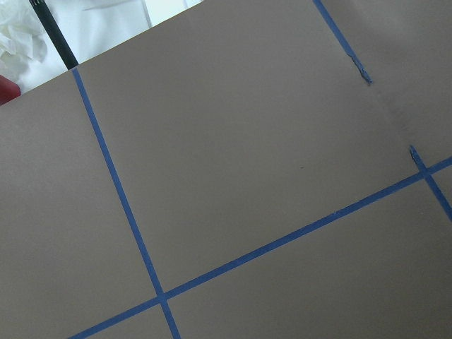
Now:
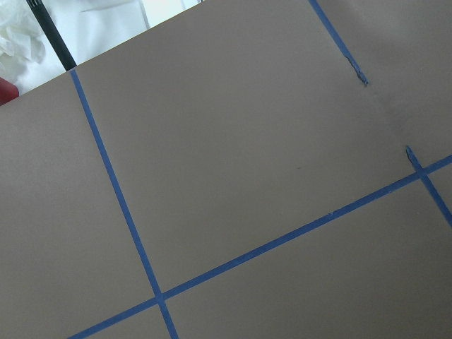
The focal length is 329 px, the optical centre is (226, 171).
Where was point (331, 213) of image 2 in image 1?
[334, 213]
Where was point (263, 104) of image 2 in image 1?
[266, 103]
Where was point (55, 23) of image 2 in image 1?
[57, 22]
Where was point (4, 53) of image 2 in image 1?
[6, 51]
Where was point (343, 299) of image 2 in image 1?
[346, 299]
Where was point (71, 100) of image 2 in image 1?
[73, 99]
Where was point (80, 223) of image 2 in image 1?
[82, 222]
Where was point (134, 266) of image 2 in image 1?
[136, 266]
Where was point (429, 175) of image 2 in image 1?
[433, 175]
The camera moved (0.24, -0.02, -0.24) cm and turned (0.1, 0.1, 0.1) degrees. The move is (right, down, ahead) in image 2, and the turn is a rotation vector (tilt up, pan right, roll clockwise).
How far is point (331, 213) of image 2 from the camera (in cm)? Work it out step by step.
Match in image 1: (334, 213)
Lens distortion: small
With the camera's turn undone = (334, 213) rotated by (-0.1, -0.1, -0.1) degrees = (333, 213)
Disparity in x = 333 - 331 = 2 px, too small to triangulate
Depth: about 45.5 cm
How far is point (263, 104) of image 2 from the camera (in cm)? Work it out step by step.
Match in image 1: (266, 103)
Lens distortion: small
With the camera's turn undone = (266, 103) rotated by (-0.1, -0.1, -0.1) degrees = (265, 104)
Disparity in x = 265 - 263 = 2 px, too small to triangulate
Depth: about 49.8 cm
